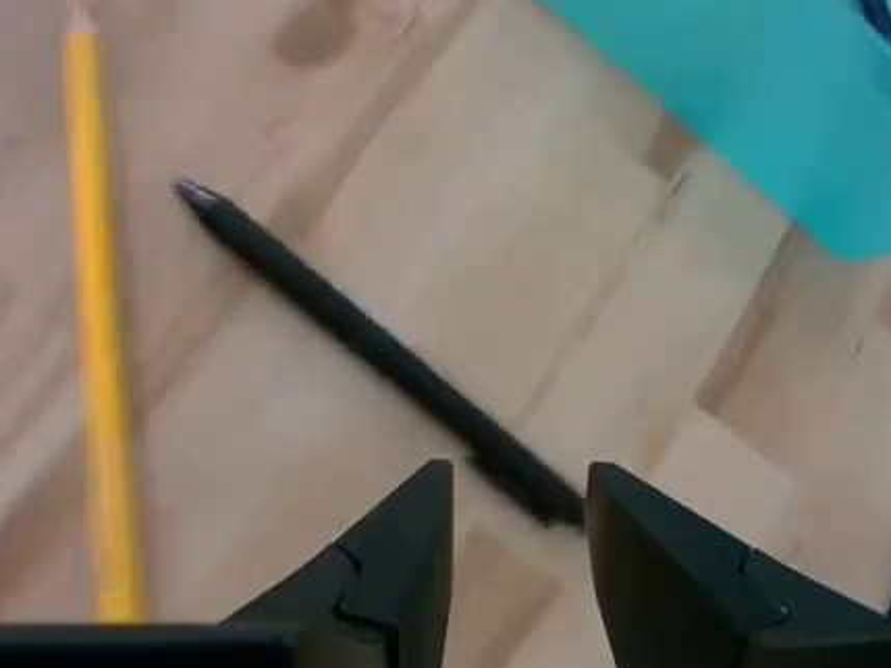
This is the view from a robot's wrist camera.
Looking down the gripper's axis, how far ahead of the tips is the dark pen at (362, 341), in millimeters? 73
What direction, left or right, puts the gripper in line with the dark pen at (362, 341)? left
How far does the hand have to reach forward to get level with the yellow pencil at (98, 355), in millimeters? 55
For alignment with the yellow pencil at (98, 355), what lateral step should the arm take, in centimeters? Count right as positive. -9.9
